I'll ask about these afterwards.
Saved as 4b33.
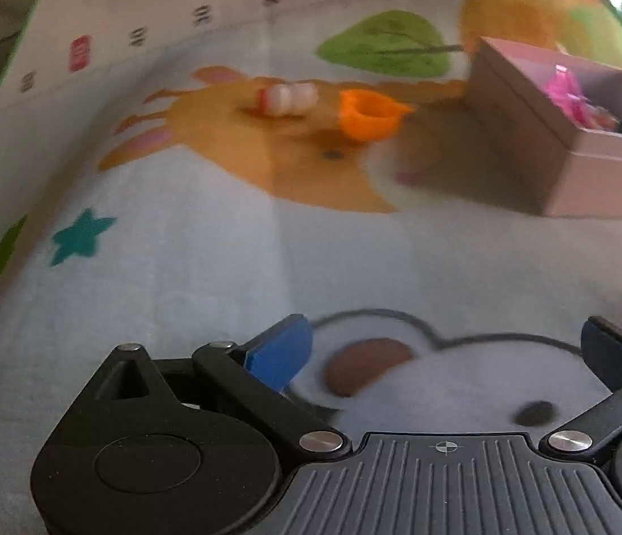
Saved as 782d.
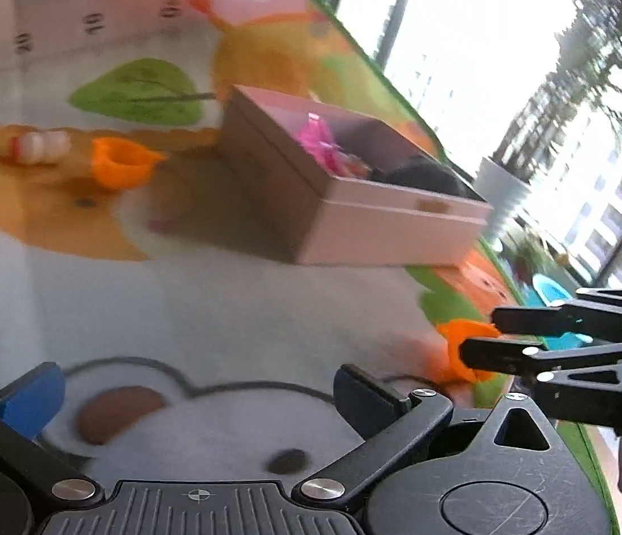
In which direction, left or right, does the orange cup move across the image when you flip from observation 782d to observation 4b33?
right
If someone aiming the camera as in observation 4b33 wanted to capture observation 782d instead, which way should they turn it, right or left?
right
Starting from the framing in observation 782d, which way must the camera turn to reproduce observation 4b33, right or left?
left
